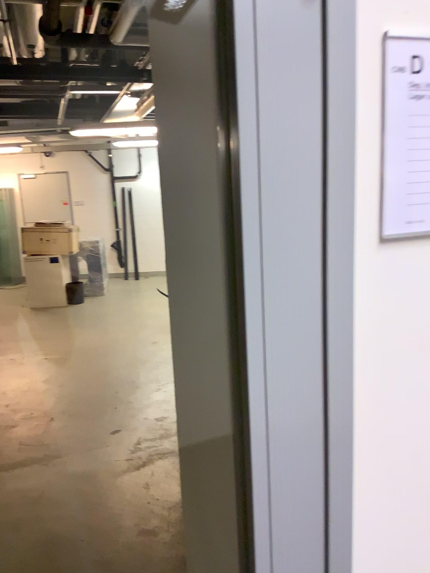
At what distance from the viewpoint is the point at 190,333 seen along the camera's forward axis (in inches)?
45.1

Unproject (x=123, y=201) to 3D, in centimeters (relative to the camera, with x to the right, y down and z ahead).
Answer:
(-49, -43, 259)

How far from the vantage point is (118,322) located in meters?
2.68

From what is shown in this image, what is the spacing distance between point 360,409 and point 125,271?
220 cm

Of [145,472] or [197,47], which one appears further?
[145,472]

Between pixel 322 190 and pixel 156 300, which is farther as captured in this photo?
pixel 156 300

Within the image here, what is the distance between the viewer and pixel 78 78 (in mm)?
2408

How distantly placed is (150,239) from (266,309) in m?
2.24

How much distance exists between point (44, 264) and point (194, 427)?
1.90ft

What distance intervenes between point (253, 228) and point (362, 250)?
14cm

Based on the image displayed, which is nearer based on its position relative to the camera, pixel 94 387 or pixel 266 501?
pixel 266 501

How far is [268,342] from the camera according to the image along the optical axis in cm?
51

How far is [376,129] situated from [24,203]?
63cm

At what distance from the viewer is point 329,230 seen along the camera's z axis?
1.69 ft

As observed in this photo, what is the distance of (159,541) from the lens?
8.52 feet

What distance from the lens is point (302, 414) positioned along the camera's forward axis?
0.55 m

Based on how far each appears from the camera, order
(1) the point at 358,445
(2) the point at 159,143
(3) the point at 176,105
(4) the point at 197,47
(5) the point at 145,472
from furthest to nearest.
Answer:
(5) the point at 145,472, (2) the point at 159,143, (3) the point at 176,105, (4) the point at 197,47, (1) the point at 358,445

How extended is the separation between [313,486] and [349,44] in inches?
19.3

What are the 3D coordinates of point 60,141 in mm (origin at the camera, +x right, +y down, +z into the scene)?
(-785, -712, 2438)

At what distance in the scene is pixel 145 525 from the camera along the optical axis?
2.70 meters

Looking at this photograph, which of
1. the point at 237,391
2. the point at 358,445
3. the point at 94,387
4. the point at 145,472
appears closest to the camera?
the point at 237,391

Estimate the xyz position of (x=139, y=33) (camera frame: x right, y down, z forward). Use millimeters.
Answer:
(-402, -1320, 2551)

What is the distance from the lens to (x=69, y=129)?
2.44 meters
